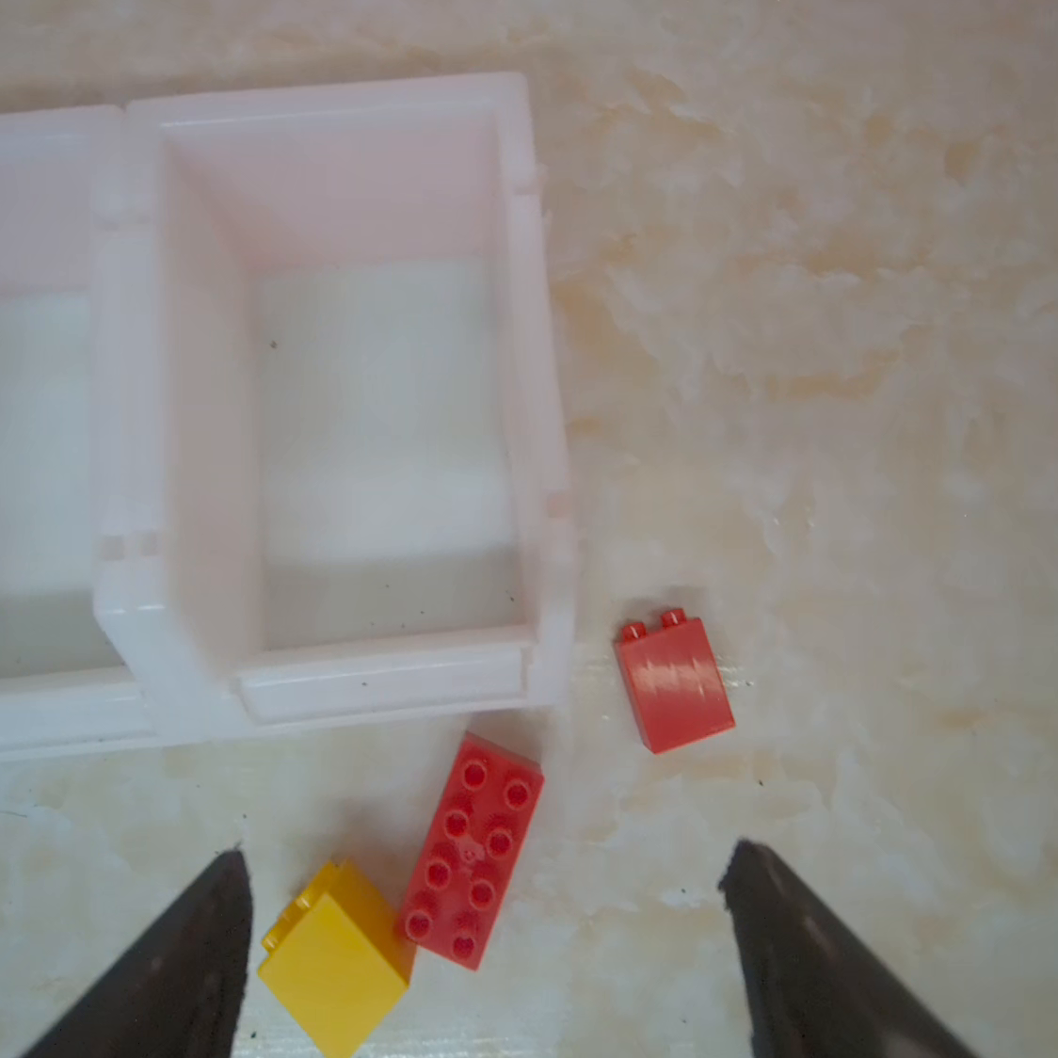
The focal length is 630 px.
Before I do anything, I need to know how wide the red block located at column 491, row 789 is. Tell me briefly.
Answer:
That'd be about 3.1 centimetres.
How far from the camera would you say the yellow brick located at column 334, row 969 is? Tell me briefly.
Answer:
Approximately 20.1 centimetres.
